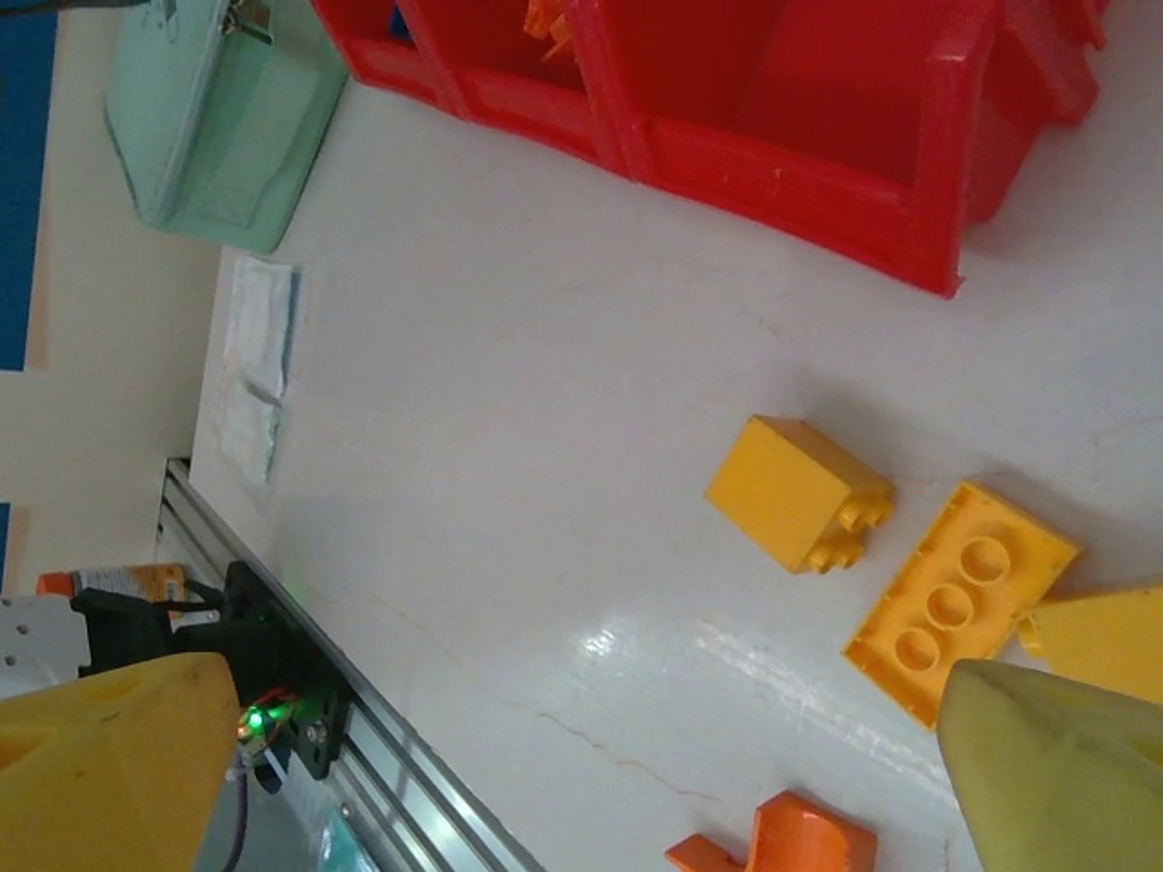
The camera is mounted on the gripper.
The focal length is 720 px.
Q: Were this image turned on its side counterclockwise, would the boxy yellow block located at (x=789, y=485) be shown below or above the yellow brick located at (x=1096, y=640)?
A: below
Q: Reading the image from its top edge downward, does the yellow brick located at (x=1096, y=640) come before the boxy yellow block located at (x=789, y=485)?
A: no
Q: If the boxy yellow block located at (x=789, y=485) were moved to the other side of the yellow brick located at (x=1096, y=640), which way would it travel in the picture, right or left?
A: right
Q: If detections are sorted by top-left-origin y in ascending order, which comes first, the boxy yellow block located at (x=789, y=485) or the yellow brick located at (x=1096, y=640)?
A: the boxy yellow block
